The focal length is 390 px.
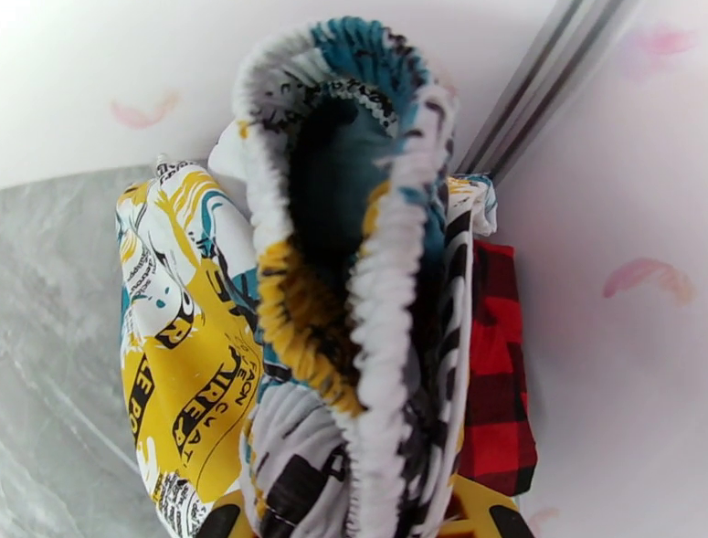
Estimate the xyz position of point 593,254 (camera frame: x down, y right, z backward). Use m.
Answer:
(-0.011, 0.166, -0.229)

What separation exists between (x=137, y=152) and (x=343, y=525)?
35.1 cm

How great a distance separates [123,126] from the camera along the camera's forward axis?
26.7 centimetres

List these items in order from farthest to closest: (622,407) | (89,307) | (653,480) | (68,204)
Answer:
(68,204) → (89,307) → (622,407) → (653,480)

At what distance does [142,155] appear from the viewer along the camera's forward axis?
307mm

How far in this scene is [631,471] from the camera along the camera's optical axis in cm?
17.2

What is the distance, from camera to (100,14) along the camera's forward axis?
0.525 feet

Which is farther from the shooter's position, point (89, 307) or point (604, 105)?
point (89, 307)

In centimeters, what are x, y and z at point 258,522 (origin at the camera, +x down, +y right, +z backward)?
(4.4, -1.7, -5.4)

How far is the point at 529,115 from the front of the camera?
0.262m

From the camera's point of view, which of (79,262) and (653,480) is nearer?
(653,480)

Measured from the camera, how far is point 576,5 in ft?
0.556

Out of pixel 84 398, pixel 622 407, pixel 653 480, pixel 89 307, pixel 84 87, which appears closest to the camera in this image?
pixel 653 480

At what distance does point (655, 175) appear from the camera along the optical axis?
0.166m

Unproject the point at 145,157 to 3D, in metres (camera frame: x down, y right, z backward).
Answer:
(-0.105, -0.196, -0.310)

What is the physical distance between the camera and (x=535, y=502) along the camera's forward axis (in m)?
0.265

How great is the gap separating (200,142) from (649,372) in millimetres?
386

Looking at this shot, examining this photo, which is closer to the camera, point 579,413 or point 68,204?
point 579,413

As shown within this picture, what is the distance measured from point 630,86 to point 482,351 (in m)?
0.214

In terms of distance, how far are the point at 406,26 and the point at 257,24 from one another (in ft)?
0.324

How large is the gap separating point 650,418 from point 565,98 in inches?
9.14

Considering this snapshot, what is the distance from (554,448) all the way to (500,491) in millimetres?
63

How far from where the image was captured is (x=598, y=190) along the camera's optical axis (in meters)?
0.218
